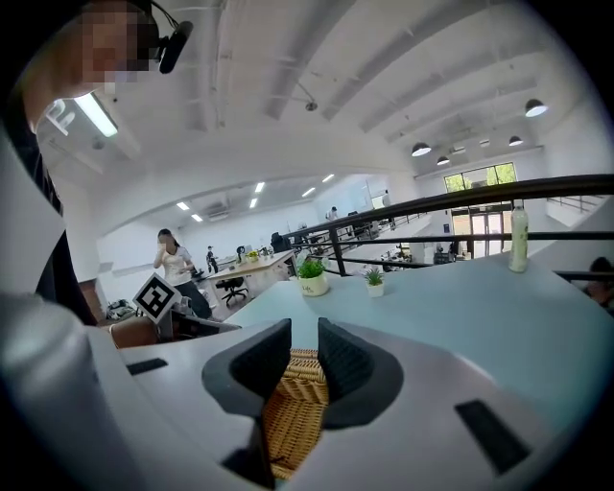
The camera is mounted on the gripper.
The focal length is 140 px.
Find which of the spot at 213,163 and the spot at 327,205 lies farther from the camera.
It's the spot at 327,205.

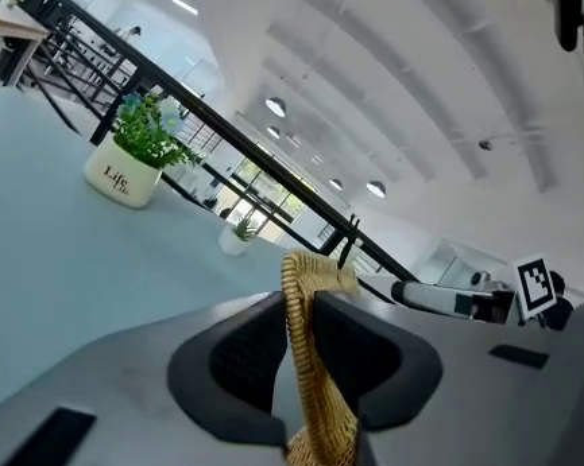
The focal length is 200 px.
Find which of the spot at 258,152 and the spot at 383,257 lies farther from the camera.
It's the spot at 383,257.

